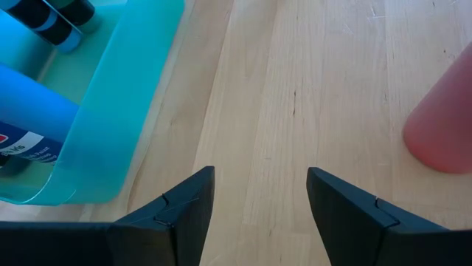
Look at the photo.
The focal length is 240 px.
### Along the direction of approach, how far does the red cup at x=442, y=128 lie ahead of the tips? Say it as you would aloud.
Twenty millimetres.

### What move in the plane at right angles to the fingers makes the tool tip face the red cup at x=442, y=128 head-on? Say it as you would aloud.
Ninety-five millimetres to the right and seventeen millimetres up.

